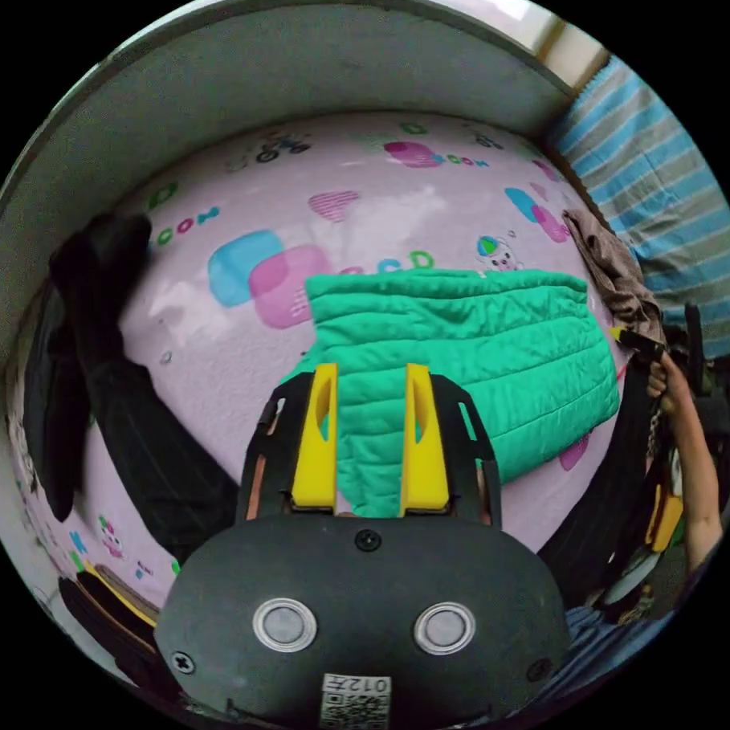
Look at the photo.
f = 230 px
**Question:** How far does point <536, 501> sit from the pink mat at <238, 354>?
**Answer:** About 19.5 inches

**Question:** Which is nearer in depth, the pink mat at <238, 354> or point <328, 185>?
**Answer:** The pink mat at <238, 354>

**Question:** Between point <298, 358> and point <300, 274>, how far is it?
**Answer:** About 4.3 inches

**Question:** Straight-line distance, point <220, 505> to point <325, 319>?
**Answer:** About 8.2 inches

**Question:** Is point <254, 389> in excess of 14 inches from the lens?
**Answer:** No

